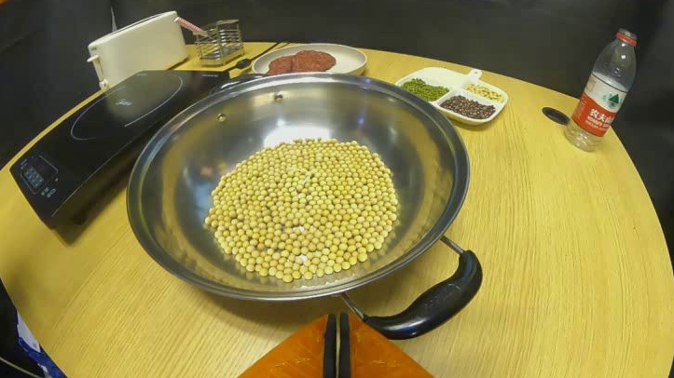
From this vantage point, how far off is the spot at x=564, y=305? 7.4 inches
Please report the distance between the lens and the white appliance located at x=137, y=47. 18.2 inches
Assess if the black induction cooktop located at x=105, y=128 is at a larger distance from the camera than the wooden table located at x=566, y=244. Yes
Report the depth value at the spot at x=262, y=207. 10.3 inches
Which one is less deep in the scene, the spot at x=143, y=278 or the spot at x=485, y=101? The spot at x=143, y=278
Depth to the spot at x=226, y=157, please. 11.7 inches
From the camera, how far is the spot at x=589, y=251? 8.8 inches
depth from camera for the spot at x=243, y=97 11.9 inches
